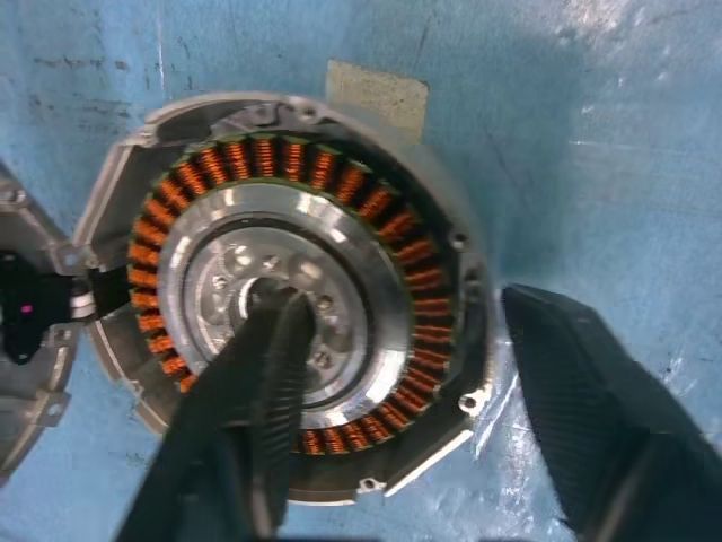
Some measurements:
(1) I need the depth offset of point (x=21, y=68) relative to point (x=644, y=88), please. (Unit: inches) Digits only.
Solution: 1.4
(2) How far does the camera sit from point (x=285, y=47), in inches? Digits only.
Solution: 4.0
(3) If you measured straight from point (x=533, y=246) to point (x=21, y=68) with a ruler, what would you get, in inches? Digits only.
Solution: 5.7
(4) Is it more than 7 inches from the camera to point (x=82, y=306)? Write 1 for yes and 0 for no.
Solution: 0
(5) Of the two, point (x=98, y=437) and point (x=533, y=246), which one is farther back?
Solution: point (x=98, y=437)
(6) In three-dimensional space, how far apart are point (x=285, y=47) and point (x=644, y=88), in inches? Digits only.
Solution: 3.0
